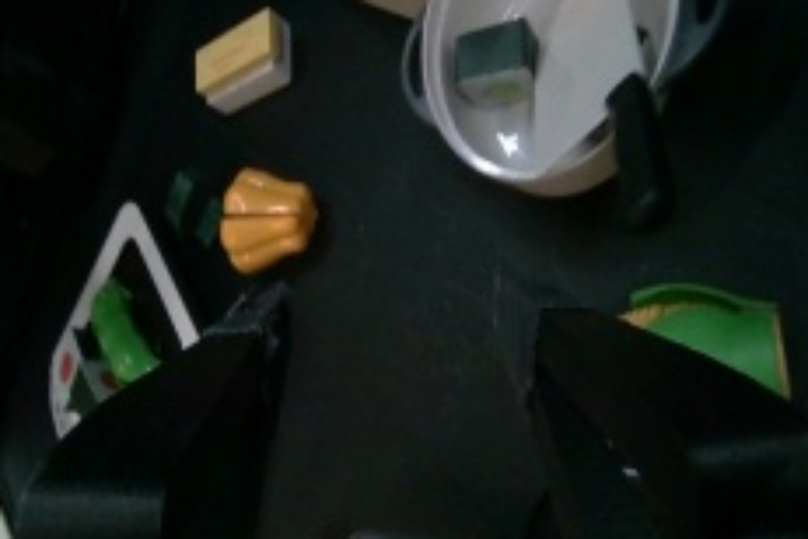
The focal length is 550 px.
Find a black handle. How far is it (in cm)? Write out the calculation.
Pixel: (645, 176)
Endpoints: (631, 75), (649, 224)
Apparent size = sqrt((649 - 631)^2 + (224 - 75)^2) = 150 px
Actual size ≈ 4.8 cm
Distance from the camera = focal length * actual size / apparent size = 550 * 4.8 / 150 = 17.6 cm
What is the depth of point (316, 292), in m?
0.367
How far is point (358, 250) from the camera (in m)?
0.351
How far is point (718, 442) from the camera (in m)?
0.072
